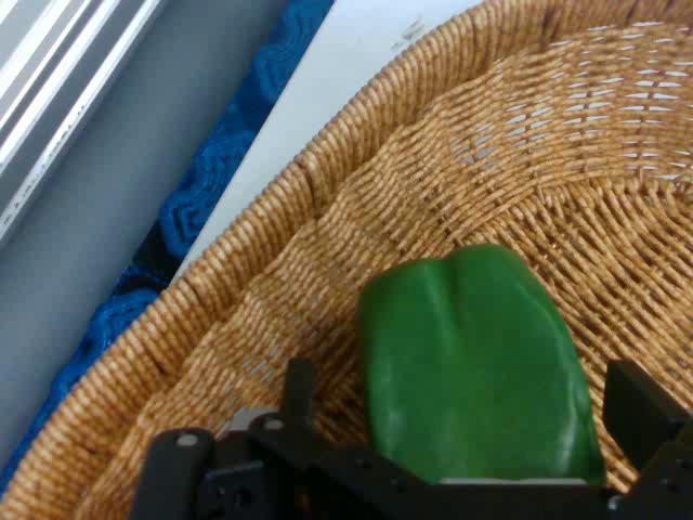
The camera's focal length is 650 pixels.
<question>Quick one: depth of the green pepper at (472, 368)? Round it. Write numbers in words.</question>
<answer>Eighteen centimetres</answer>
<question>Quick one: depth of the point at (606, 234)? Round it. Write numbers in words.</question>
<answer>Twenty-six centimetres</answer>
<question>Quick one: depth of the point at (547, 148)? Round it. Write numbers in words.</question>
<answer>Twenty-six centimetres</answer>
